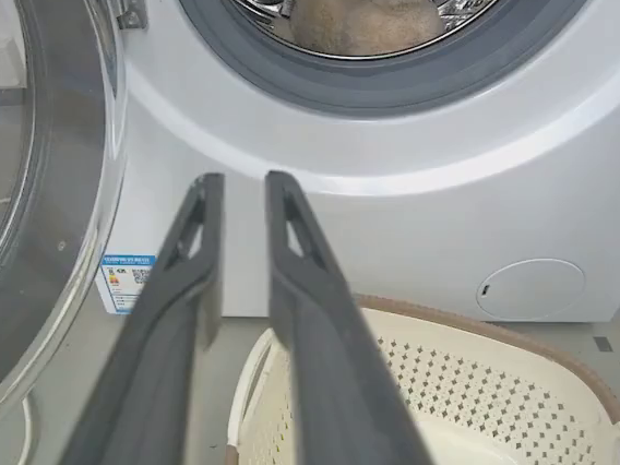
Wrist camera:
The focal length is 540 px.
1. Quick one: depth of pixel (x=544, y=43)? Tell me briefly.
Seen from the camera, pixel (x=544, y=43) lies at a depth of 44.1 cm.
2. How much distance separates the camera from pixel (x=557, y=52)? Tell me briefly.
Seen from the camera, pixel (x=557, y=52) lies at a depth of 44.5 cm.
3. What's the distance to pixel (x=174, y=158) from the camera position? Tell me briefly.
Pixel (x=174, y=158) is at a depth of 49.2 cm.
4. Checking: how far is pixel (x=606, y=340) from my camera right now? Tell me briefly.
The camera sees pixel (x=606, y=340) at a depth of 70.7 cm.
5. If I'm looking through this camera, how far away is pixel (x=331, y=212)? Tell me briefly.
Pixel (x=331, y=212) lies at roughly 54.5 cm from the camera.
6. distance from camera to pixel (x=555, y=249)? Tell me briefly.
Relative to the camera, pixel (x=555, y=249) sits at a depth of 59.0 cm.
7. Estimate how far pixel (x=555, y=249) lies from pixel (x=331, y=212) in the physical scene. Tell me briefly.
The estimated distance from pixel (x=555, y=249) to pixel (x=331, y=212) is 24.0 cm.
